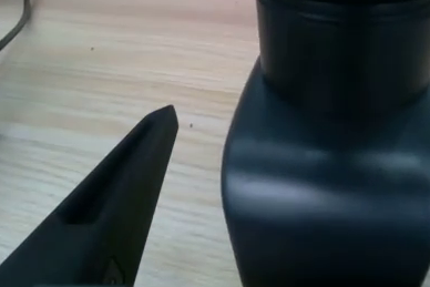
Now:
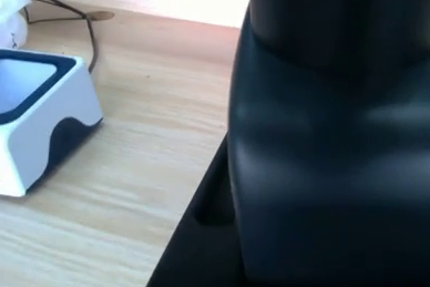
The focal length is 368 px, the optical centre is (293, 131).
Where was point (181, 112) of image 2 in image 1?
[129, 103]
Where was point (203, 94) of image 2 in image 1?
[169, 70]
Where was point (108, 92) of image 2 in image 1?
[24, 79]
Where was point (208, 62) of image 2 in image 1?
[184, 20]
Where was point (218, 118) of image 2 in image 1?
[188, 109]
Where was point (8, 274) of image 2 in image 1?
out of view
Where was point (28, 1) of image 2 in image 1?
out of view
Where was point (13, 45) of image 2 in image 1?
out of view
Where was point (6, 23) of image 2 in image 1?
out of view
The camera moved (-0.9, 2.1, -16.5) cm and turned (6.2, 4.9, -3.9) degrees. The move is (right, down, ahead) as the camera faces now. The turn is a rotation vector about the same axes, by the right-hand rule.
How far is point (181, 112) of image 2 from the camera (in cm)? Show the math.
Same point in image 1: (129, 103)
Lens distortion: small
Without the rotation = (129, 103) rotated by (-6.2, -4.9, 3.9) degrees = (92, 130)
Parallax in x = 92 - 181 = -89 px
Pixels from centre = 92 - 293 = -201 px
Depth = (focal length * move right - pixels from centre * move ahead) / parallax = (368 * (-0.9) - (-201) * (-16.5)) / (-89) = (-331.2 - 3316.5) / (-89) = -3647.7 / (-89) = 41.0 cm
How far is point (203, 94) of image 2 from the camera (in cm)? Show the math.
Same point in image 1: (169, 70)
Lens distortion: small
Without the rotation = (169, 70) rotated by (-6.2, -4.9, 3.9) degrees = (138, 100)
Parallax in x = 138 - 203 = -65 px
Pixels from centre = 138 - 293 = -155 px
Depth = (focal length * move right - pixels from centre * move ahead) / parallax = (368 * (-0.9) - (-155) * (-16.5)) / (-65) = (-331.2 - 2557.5) / (-65) = -2888.7 / (-65) = 44.4 cm
